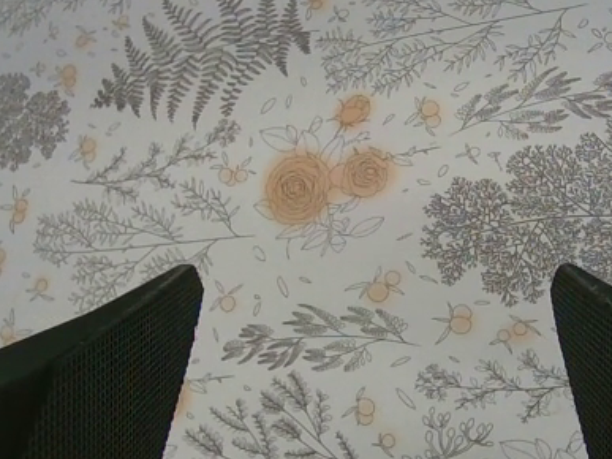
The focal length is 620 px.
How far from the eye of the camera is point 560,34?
325mm

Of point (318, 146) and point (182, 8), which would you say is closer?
point (318, 146)

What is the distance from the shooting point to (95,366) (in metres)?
0.101

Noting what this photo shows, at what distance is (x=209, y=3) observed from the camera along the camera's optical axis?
412 millimetres

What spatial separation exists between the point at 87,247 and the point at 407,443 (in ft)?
0.758

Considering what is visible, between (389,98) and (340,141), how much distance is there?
0.124ft

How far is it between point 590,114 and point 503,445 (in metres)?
0.175

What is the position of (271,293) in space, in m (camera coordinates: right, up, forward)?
(-0.019, -0.036, 0.359)

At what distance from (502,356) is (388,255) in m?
0.080

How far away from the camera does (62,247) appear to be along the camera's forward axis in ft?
1.366

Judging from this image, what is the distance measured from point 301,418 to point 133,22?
28.3cm

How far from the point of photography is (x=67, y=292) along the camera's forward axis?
1.341ft

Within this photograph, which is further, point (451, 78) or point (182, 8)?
point (182, 8)

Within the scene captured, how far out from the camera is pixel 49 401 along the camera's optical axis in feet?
0.289

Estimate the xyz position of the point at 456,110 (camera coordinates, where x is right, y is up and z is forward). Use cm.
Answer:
(8.4, 6.7, 33.9)

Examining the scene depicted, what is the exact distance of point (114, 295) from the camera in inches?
15.60

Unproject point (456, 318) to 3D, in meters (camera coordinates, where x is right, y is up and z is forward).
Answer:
(0.078, -0.046, 0.319)

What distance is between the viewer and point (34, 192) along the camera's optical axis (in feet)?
1.421

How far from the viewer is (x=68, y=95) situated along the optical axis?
1.440 feet

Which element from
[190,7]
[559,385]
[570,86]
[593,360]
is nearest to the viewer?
[593,360]

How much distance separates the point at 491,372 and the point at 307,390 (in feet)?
0.323

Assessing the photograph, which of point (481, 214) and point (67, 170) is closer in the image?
point (481, 214)

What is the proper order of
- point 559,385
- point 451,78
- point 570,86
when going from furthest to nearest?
point 451,78
point 570,86
point 559,385
